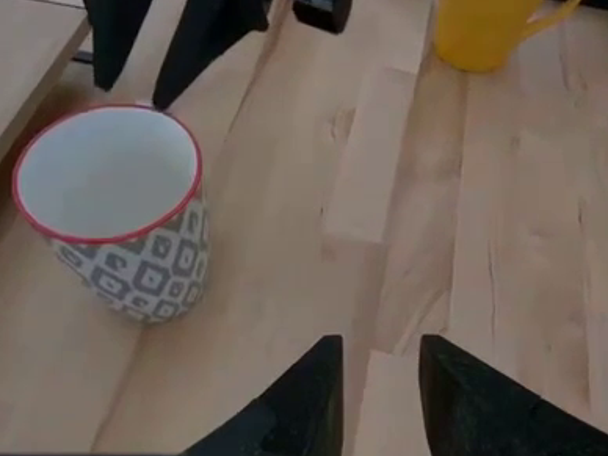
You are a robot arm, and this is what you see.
If a grayscale depth render shows close things white and distant things black, which would be whiter, the handle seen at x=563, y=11 or the mug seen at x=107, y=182?
the mug
A cursor meant for the mug was placed on the handle by mistake. Which direction, as seen in this photo, corrects it: right or left?
left
If the left and right halves of the photo were swapped, would the handle end up in the right half?
no
Would it be incorrect to say the handle sits farther from the lens than the mug?
no
In the camera's view, shifting the gripper which way, right or left, would widen the sideways gap to the mug?
right
